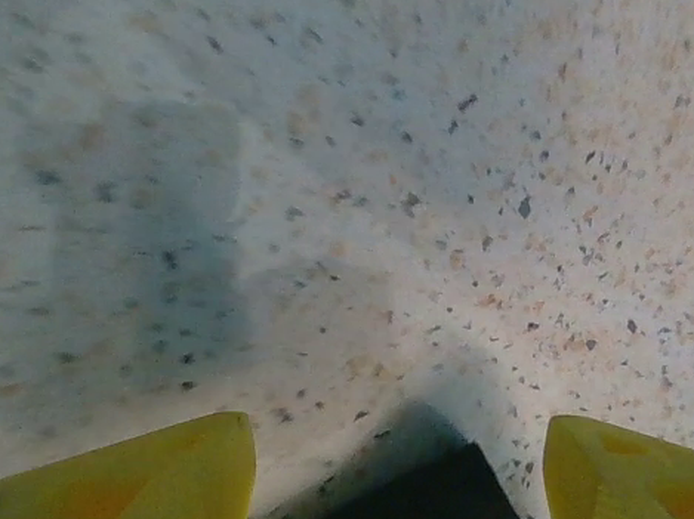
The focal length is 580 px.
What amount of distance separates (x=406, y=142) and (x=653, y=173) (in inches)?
2.58

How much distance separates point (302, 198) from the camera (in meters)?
0.107

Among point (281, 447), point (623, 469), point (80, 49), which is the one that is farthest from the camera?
point (281, 447)

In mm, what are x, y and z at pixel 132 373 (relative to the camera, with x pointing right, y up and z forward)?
(-37, -19, 103)

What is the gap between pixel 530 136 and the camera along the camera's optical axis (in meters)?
0.120

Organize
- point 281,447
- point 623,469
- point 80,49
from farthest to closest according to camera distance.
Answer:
1. point 281,447
2. point 80,49
3. point 623,469

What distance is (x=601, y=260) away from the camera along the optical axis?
0.131m

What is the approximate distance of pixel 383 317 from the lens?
11.6 cm

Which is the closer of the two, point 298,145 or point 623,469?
point 623,469

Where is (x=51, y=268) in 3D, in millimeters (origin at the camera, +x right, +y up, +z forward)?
(-48, -1, 96)

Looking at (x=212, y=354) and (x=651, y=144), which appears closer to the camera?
(x=212, y=354)

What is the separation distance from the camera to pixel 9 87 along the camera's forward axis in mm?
91

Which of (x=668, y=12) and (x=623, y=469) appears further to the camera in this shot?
(x=668, y=12)

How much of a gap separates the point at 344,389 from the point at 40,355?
5.3 cm

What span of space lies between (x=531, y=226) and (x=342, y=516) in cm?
7.2

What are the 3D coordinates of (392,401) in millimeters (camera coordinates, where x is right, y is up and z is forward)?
(10, -29, 119)

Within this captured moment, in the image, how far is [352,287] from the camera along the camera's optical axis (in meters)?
0.113

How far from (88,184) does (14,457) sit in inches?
1.83

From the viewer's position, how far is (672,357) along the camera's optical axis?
0.143 metres

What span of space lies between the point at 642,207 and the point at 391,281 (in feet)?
0.220

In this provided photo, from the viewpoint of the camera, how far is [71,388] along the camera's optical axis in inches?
3.94

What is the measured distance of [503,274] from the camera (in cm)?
12.3

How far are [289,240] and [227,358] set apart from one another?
0.024 metres
